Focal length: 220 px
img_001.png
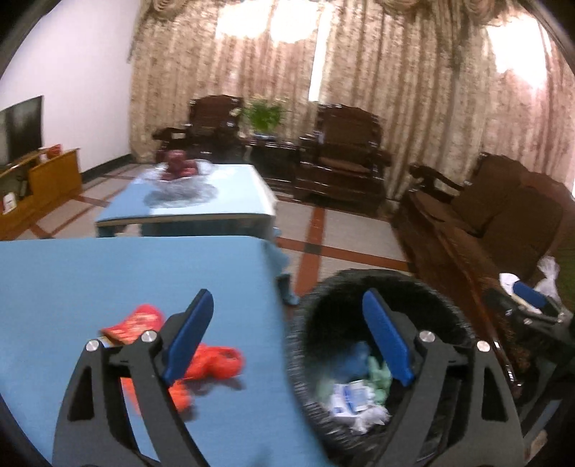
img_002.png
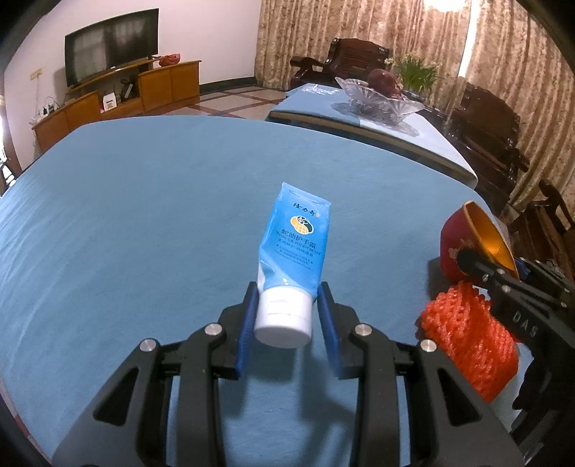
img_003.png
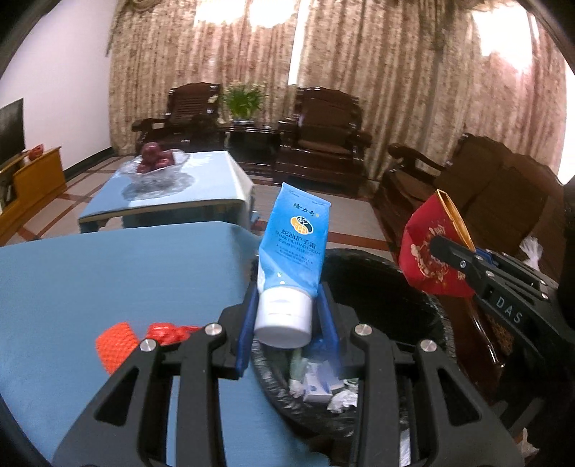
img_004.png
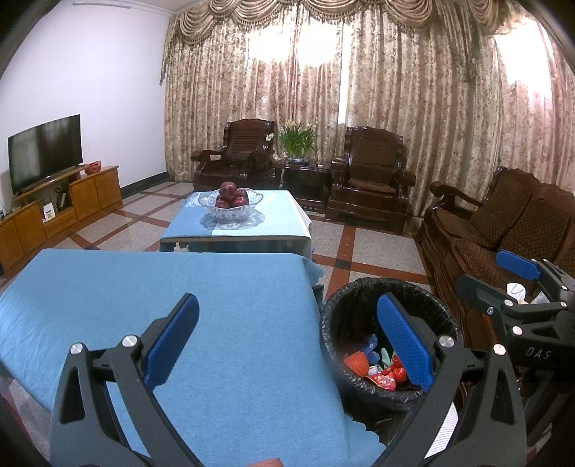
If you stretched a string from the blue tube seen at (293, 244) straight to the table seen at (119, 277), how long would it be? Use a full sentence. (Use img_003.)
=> In the real scene, the blue tube seen at (293, 244) and the table seen at (119, 277) are separated by 369 mm, point to point.
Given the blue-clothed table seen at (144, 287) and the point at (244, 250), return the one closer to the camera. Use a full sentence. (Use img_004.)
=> Of the point at (244, 250) and the blue-clothed table seen at (144, 287), the one nearer the lens is the blue-clothed table seen at (144, 287).
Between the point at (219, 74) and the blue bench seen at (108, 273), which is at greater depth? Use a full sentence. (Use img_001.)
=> Comparing the blue bench seen at (108, 273) and the point at (219, 74), the more distant object is the point at (219, 74).
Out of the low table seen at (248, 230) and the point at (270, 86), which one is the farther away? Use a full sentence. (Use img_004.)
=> Of the low table seen at (248, 230) and the point at (270, 86), the one farther from the camera is the point at (270, 86).
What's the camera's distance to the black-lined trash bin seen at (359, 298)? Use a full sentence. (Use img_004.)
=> Along the camera's viewing axis, the black-lined trash bin seen at (359, 298) is 510 mm out.
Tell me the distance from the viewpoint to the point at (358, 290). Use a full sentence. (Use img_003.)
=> The point at (358, 290) sits 422 mm from the camera.
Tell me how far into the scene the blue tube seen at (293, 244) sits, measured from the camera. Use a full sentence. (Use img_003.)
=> From the lens, the blue tube seen at (293, 244) is about 132 mm away.
